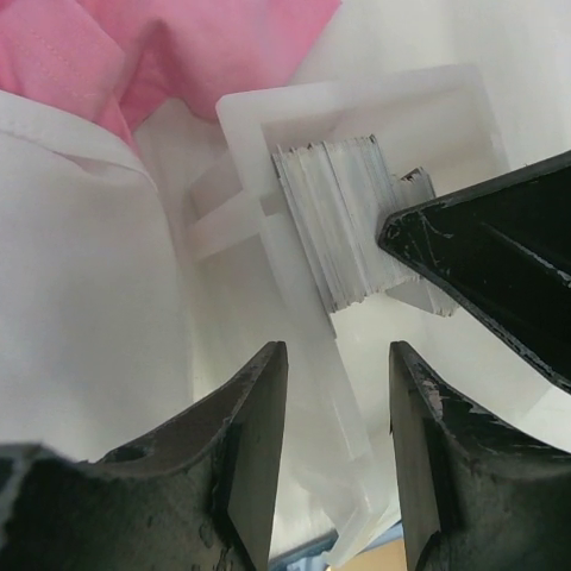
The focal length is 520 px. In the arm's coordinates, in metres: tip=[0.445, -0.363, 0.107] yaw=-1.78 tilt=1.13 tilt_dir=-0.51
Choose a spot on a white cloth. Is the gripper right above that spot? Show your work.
White cloth: at (7, 327)
Where the gripper would land: (314, 352)
Offset right in the picture ≈ -0.082 m
Offset up in the picture ≈ 0.006 m
Picture right, in the arm's axes = (cos(yaw), sin(yaw)) = (cos(-1.78), sin(-1.78)) = (-0.208, -0.978)
Picture up, in the arm's axes = (-sin(yaw), cos(yaw)) = (0.978, -0.208)
Move = offset right · picture right + offset up · picture up = -0.082 · (-0.208, -0.978) + 0.006 · (0.978, -0.208) = (0.023, 0.079) m
New position = tip + move = (0.445, -0.363) + (0.023, 0.079) = (0.468, -0.284) m
Length of the move = √(0.023² + 0.079²) = 0.082 m
Lined up (within 0.02 m)? 0.082 ≥ 0.02, so no
